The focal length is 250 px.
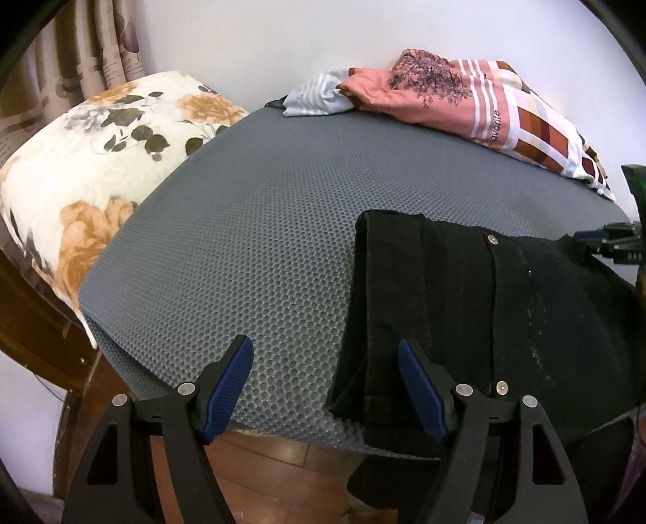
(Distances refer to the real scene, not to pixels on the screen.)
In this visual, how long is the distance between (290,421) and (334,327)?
72mm

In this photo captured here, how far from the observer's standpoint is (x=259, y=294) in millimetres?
188

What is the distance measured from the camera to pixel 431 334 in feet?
0.424

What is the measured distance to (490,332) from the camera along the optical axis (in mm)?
134

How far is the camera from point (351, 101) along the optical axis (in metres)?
0.427

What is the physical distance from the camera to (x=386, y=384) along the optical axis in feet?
0.367

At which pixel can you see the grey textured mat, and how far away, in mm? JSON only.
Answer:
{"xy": [250, 242], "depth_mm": 223}

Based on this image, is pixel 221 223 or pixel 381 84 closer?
pixel 221 223

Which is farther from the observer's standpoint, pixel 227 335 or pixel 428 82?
pixel 428 82

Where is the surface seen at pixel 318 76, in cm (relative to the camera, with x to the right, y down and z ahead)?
(-1.3, -43.3, 42.2)

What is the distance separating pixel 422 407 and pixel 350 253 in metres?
0.150

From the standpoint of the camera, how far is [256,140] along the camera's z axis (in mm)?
376

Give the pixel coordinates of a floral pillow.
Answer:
(93, 161)

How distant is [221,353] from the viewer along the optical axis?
157 mm

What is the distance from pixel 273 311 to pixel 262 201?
138 mm

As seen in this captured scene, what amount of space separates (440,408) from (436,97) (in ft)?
1.580

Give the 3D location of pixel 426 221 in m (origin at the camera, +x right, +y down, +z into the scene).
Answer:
(0.074, -0.037, 0.166)

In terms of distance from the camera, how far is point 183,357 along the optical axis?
0.511 ft

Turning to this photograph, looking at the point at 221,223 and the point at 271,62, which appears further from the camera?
the point at 271,62
